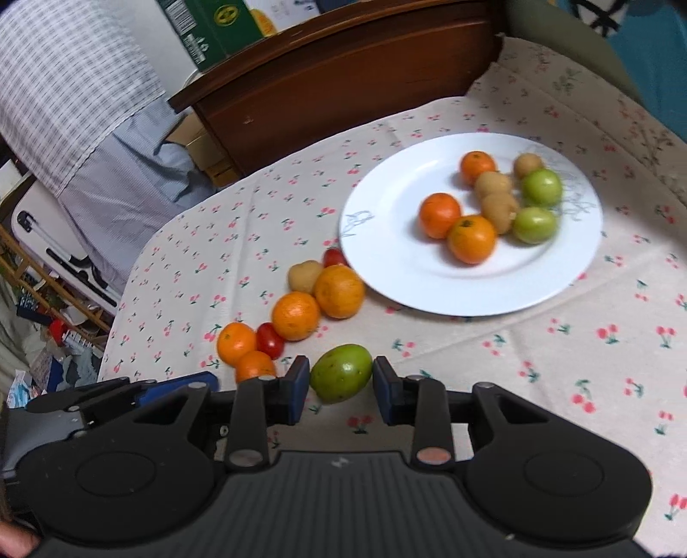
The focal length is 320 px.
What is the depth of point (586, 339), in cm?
13.6
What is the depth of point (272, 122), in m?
0.410
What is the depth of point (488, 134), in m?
0.258
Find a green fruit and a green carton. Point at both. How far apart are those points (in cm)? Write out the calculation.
Green fruit: at (341, 373), depth ≈ 13.9 cm
Green carton: at (214, 30), depth ≈ 28.5 cm
Offset in the image plane ≈ 40.2 cm
Depth offset = 28.5 - 13.9 = 14.6 cm
Total distance = √(offset in the image plane² + depth offset²) = √(40.2² + 14.6²) = 42.8 cm
